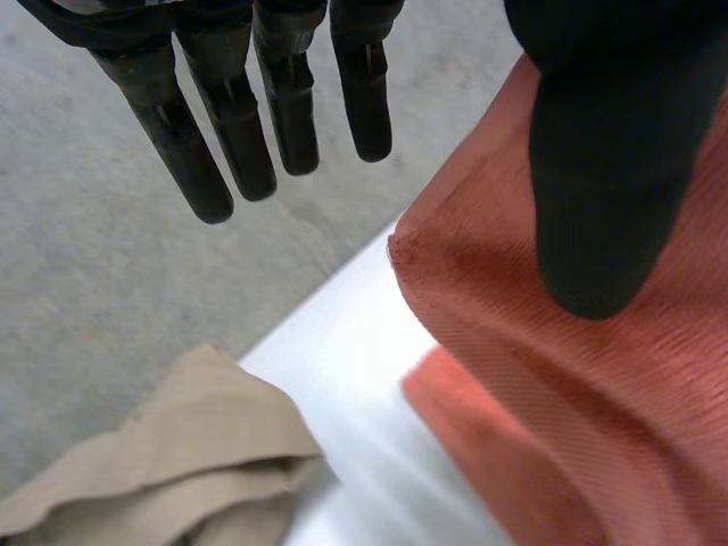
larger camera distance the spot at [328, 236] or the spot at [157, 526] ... spot at [328, 236]
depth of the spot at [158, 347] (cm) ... 62.0
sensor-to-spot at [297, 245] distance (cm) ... 69.7
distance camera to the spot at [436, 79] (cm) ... 78.6
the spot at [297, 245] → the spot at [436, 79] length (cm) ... 38.9
